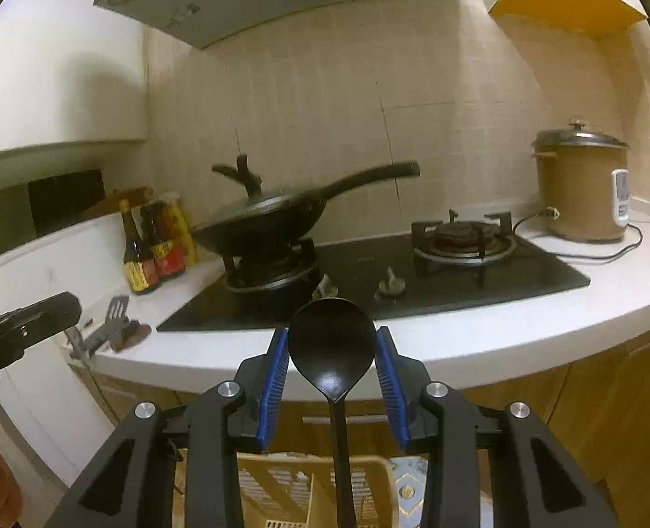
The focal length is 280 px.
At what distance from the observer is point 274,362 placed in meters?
0.096

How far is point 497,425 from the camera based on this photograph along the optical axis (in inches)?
2.41

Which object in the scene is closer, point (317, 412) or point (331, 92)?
point (317, 412)

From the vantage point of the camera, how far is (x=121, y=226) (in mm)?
711

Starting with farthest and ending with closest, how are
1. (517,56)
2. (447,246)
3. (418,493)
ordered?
(517,56)
(447,246)
(418,493)

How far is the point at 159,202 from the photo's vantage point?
0.755m

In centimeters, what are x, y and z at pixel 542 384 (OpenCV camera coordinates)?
(28.4, 15.8, 26.7)

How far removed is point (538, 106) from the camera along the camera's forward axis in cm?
59.1

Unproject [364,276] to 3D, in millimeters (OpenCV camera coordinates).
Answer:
(70, 22, 499)

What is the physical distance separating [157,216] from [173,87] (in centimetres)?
48.9

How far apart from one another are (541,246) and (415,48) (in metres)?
0.641

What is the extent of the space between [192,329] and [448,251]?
18.51 inches

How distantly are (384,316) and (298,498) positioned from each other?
0.241m

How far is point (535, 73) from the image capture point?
1.816ft

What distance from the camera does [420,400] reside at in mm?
75

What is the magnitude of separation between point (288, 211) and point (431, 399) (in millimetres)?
437

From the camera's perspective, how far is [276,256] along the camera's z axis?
58.8cm

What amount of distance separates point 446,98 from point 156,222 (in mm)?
930

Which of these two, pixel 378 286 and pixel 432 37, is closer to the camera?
pixel 378 286

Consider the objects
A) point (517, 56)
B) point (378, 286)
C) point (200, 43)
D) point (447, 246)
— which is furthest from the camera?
point (200, 43)

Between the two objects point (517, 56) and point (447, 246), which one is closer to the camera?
point (447, 246)

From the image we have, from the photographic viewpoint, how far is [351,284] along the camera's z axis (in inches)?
18.64

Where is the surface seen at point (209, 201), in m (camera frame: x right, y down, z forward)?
(-0.387, -0.211, 0.881)
